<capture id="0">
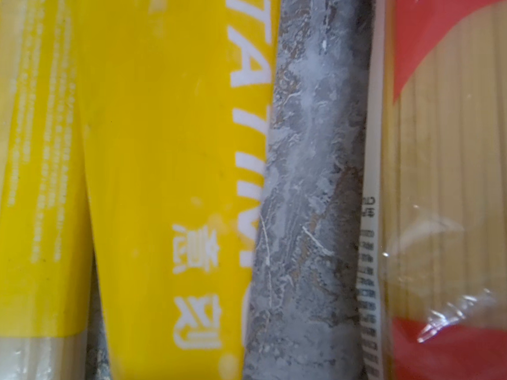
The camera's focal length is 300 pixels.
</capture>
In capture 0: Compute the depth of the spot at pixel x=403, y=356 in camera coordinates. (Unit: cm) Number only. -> 12.0
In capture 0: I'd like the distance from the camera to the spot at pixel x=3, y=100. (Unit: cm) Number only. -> 9.4
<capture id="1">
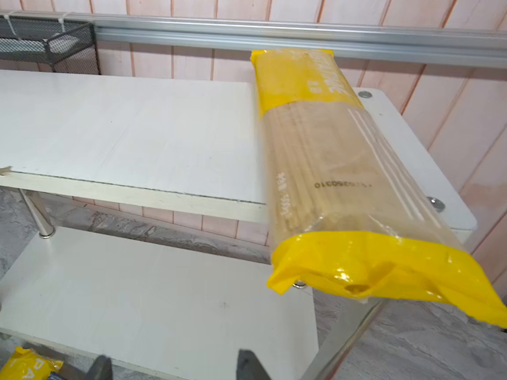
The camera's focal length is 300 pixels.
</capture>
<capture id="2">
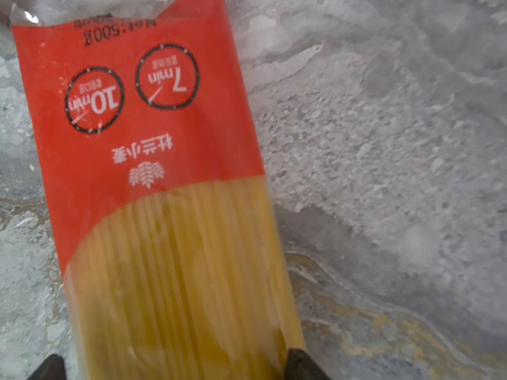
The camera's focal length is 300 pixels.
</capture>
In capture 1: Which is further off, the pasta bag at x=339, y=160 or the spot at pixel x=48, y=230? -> spot at pixel x=48, y=230
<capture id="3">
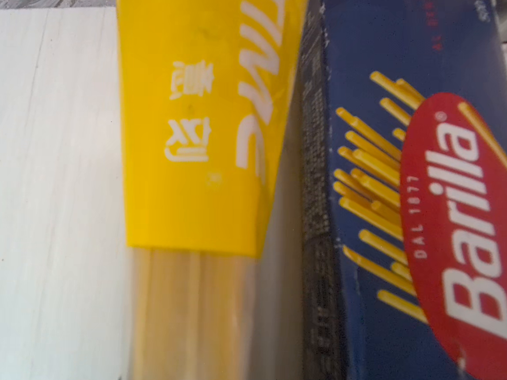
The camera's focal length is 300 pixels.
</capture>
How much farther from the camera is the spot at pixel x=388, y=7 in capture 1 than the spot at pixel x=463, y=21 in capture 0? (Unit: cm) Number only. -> 30.4
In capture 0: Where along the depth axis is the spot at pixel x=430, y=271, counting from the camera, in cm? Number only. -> 12.6
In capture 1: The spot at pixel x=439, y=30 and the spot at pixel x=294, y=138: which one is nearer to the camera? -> spot at pixel x=294, y=138
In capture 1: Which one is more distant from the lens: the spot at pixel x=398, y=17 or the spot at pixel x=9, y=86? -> spot at pixel x=398, y=17
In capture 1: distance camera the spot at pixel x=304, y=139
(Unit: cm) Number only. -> 20.2
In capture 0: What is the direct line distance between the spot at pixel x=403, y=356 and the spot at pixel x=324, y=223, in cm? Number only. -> 5.2
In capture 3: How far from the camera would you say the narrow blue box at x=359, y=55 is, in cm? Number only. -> 13.3
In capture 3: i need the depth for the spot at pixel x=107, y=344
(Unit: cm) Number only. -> 11.2
